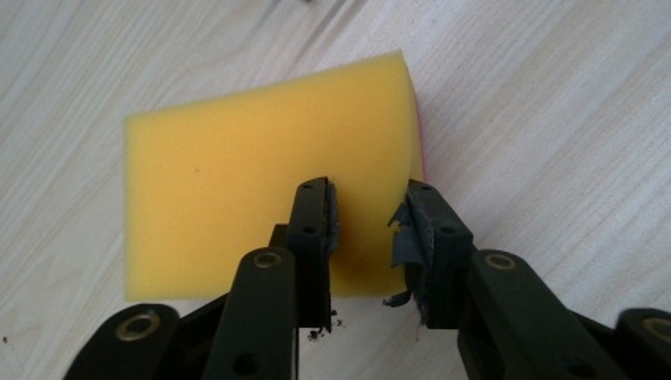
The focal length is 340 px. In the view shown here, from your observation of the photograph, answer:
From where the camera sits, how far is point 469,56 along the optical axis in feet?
0.403

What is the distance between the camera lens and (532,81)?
0.115 metres

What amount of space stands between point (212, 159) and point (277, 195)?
2.9 cm

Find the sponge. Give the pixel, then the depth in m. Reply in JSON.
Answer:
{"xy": [253, 167], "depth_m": 0.113}

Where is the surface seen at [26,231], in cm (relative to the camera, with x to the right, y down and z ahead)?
(-17.6, 2.4, 19.4)

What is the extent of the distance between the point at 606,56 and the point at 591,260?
65mm

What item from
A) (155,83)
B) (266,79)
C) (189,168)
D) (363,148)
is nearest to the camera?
(363,148)

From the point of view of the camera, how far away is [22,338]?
7.31 inches

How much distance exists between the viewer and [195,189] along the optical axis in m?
0.120

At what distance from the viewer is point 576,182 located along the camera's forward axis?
0.356 ft

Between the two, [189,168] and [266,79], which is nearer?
[189,168]

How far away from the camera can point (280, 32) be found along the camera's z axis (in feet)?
0.491

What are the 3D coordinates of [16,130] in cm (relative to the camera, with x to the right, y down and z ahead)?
(-19.2, -3.6, 20.5)

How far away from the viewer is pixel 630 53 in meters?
0.107

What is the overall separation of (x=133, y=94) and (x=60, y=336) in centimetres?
13.1

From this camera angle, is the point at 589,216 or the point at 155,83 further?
the point at 155,83

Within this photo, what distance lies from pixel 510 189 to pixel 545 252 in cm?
2.3

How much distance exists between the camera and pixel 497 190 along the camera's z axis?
0.116 metres
